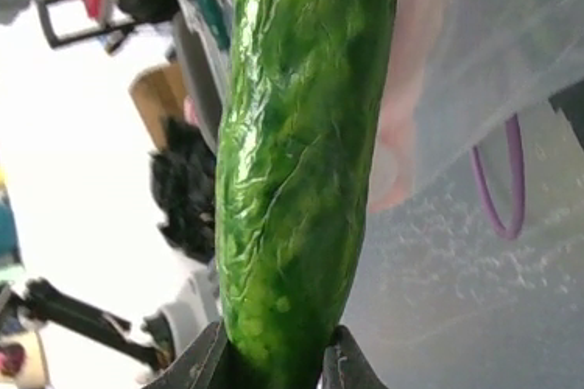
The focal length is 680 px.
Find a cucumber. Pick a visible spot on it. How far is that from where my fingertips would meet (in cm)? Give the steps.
Where the fingertips would meet: at (280, 329), depth ≈ 14.9 cm
Cucumber: at (304, 154), depth ≈ 11.8 cm
Forward = object depth - fingertip depth = 11.8 - 14.9 = -3.1 cm
Right of the fingertips ≈ 0.5 cm
Down from the fingertips ≈ -3.4 cm
Distance = sqrt(forward^2 + right^2 + down^2) = sqrt((-3.1)^2 + 0.5^2 + (-3.4)^2) = 4.6 cm
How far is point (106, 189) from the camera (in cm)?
267.2
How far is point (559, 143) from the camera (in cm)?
42.7
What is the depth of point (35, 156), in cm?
264.8
